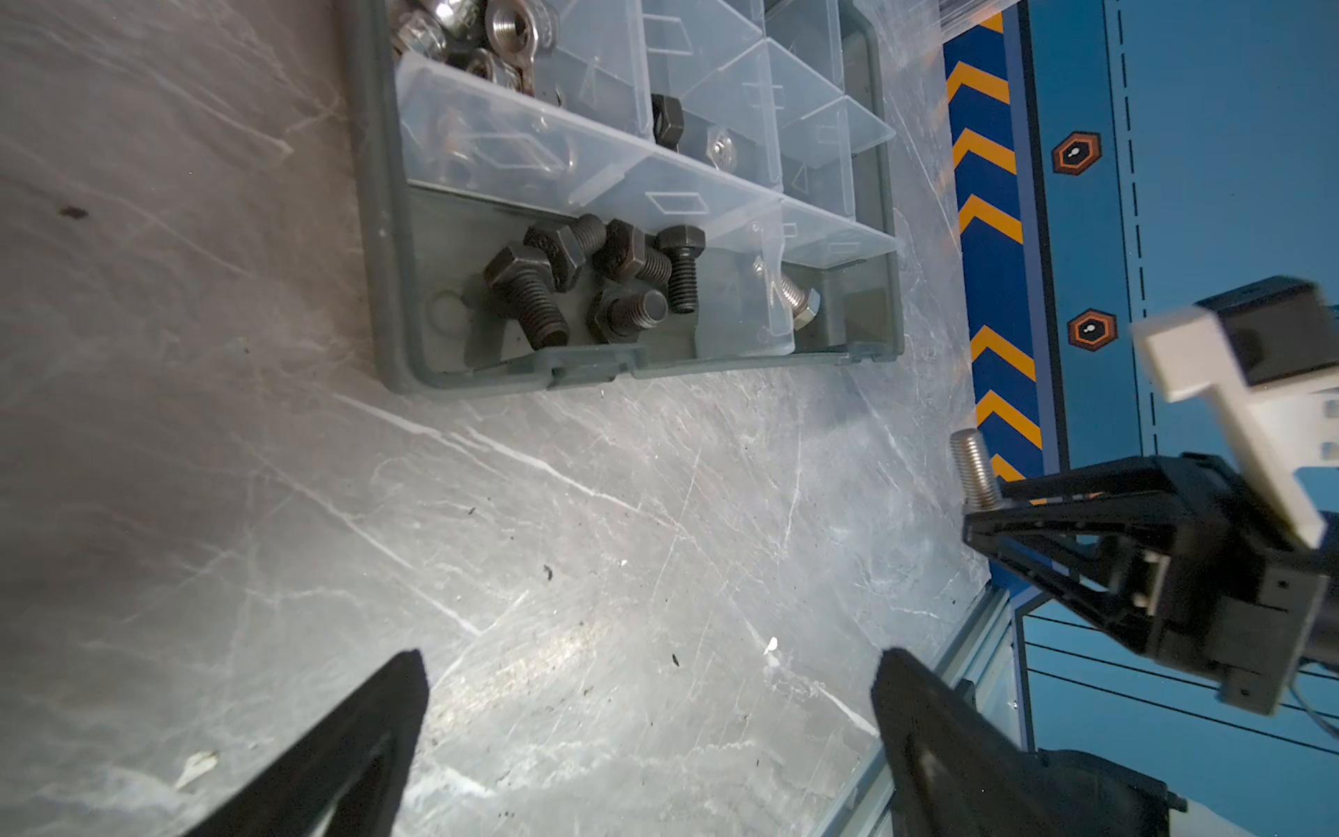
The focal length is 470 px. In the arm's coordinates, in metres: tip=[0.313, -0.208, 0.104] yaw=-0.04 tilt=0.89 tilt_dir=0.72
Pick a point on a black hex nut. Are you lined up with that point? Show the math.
Black hex nut: pixel (667, 119)
Spot straight below the gripper: (468, 590)
Offset right in the image: about 0.072 m
Offset up in the image: about 0.182 m
Image right, in the arm's axes = (cos(yaw), sin(yaw)) = (cos(-0.04), sin(-0.04)) = (0.999, -0.040)
Image up, in the arm's axes = (-sin(yaw), cos(yaw)) = (0.040, 0.999)
Move = offset right * image right + offset up * image up = 0.072 * (0.999, -0.040) + 0.182 * (0.040, 0.999) = (0.079, 0.179) m
Target = tip + move = (0.313, -0.208) + (0.079, 0.179) = (0.392, -0.029) m
Distance to move = sqrt(0.079^2 + 0.179^2) = 0.196 m
Lined up (within 0.02 m)? 0.196 >= 0.02, so no
